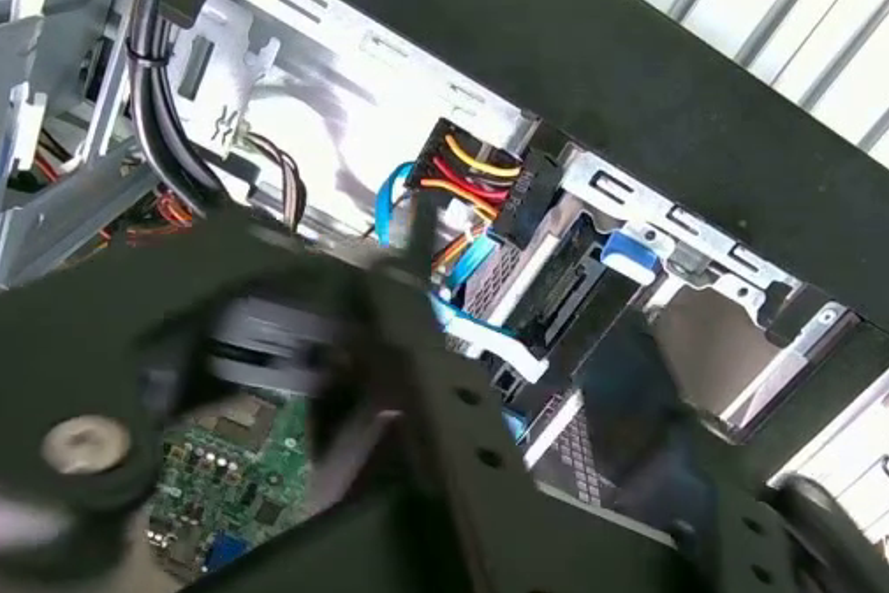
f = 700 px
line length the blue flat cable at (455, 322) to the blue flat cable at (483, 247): 8.7 centimetres
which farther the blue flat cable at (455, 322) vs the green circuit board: the green circuit board
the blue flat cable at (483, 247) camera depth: 29.4 centimetres
